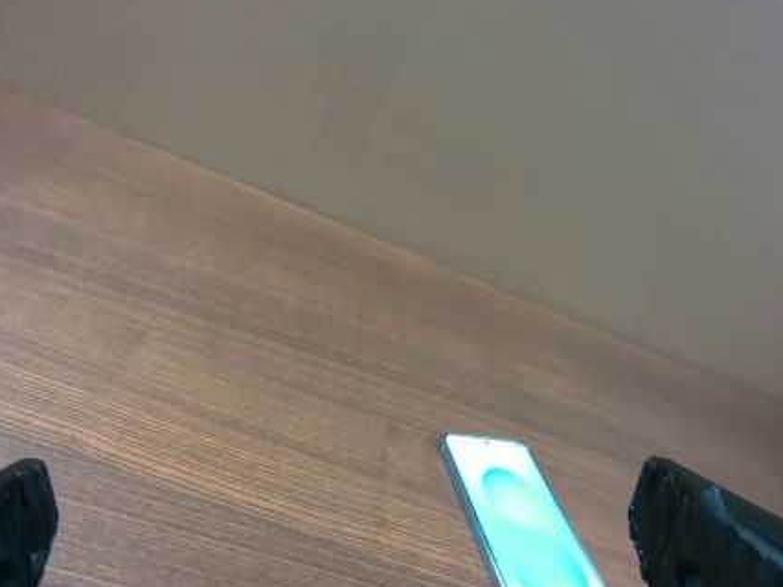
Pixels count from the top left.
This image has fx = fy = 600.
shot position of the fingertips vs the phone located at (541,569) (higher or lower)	Higher
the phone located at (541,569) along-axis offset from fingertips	15.6 cm
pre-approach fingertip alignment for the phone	Right: 10.8 cm / down: 22.0 cm
